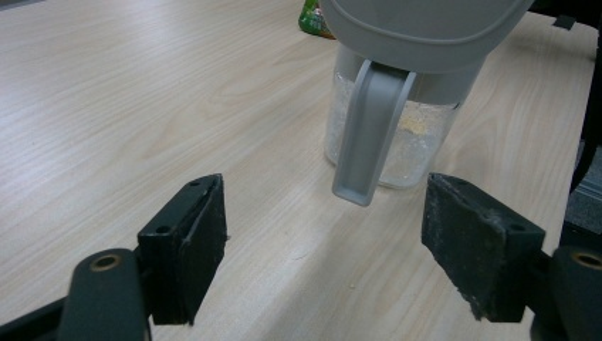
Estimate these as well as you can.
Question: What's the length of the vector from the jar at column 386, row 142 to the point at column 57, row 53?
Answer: ~34.3 centimetres

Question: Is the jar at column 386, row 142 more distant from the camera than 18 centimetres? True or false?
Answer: false

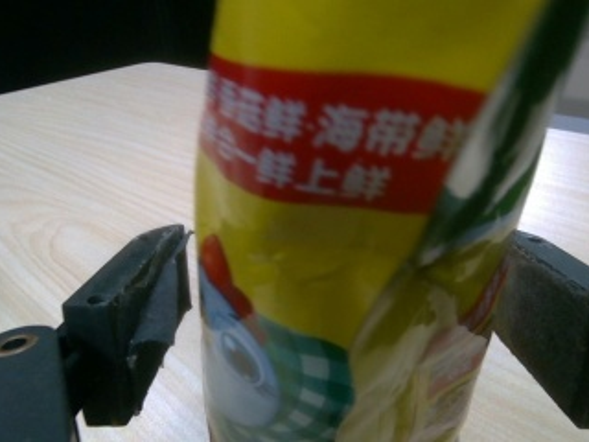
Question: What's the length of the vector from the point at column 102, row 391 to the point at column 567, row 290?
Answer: ~8.2 centimetres

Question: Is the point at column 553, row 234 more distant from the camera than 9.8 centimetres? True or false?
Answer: true

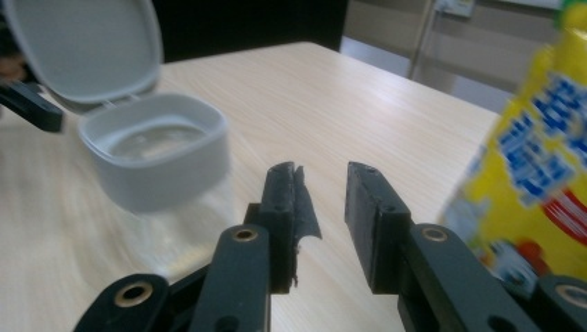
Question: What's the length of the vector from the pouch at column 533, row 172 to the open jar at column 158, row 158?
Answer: ~17.7 centimetres

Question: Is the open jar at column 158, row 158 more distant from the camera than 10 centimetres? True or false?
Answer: true

